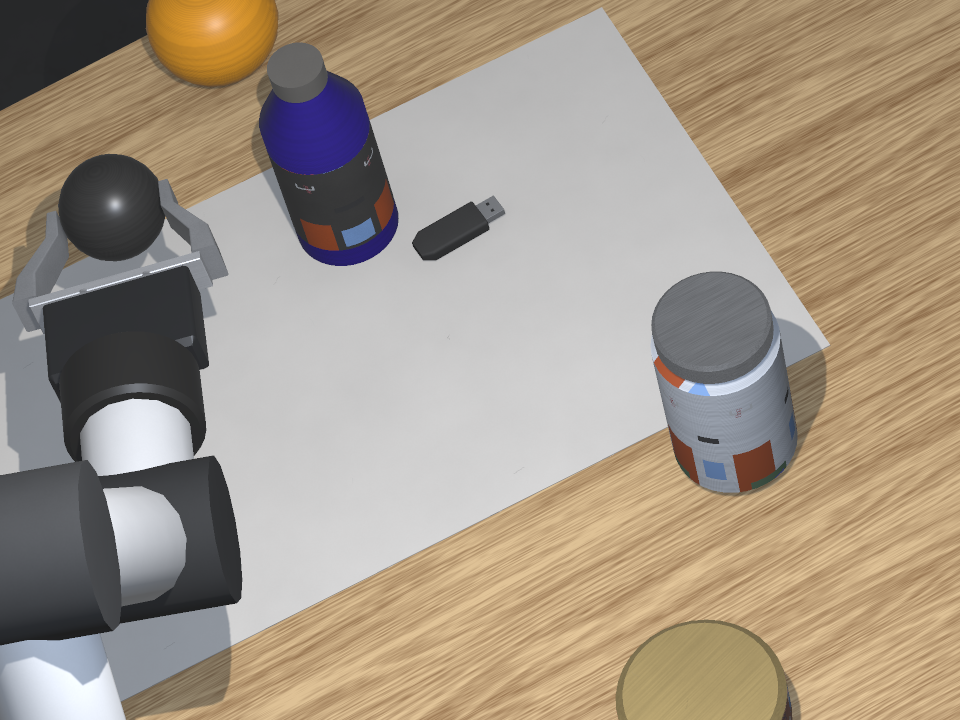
the ball_width - 0.05 m
the bottle measured width - 0.06 m
gripper opening for the jar - 0.06 m
